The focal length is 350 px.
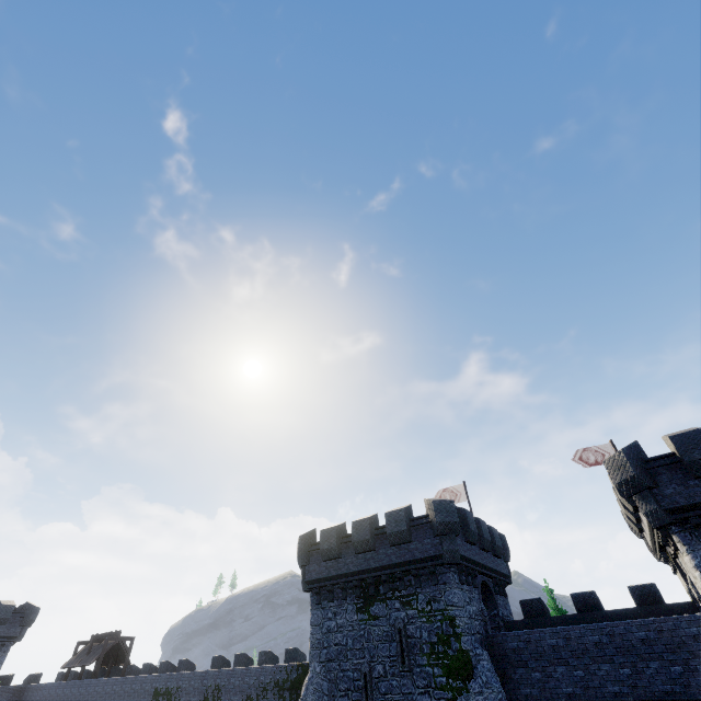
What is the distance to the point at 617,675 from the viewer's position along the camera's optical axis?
15.4m

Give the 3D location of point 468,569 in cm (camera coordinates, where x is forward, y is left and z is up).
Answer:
(1989, -668, -1240)

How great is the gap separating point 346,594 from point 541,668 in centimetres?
1042

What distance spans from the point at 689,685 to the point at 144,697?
37.5 m

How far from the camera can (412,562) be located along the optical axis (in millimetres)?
19688

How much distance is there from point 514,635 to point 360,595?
8.28 meters

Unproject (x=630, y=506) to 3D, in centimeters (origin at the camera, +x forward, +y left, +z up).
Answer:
(1762, -1407, -785)

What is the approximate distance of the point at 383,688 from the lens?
58.0 feet

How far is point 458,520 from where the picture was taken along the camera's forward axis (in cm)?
1975

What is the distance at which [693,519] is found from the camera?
47.2ft

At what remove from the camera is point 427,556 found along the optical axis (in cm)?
1930

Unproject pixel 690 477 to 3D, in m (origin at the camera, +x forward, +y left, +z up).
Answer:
(15.00, -14.55, -5.41)

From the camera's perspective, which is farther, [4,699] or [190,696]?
[4,699]

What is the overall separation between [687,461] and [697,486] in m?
1.03

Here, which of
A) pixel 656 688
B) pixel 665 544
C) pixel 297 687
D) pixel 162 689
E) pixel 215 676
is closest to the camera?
pixel 656 688

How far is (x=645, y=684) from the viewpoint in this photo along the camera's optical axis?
48.6ft

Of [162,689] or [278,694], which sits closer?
[278,694]

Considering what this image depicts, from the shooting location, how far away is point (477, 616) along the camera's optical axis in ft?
62.1

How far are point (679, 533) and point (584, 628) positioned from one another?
648 cm

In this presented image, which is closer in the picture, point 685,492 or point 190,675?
point 685,492

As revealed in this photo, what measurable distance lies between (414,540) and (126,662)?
129 feet

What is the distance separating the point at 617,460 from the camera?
654 inches

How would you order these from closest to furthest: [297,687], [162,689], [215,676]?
[297,687] < [215,676] < [162,689]
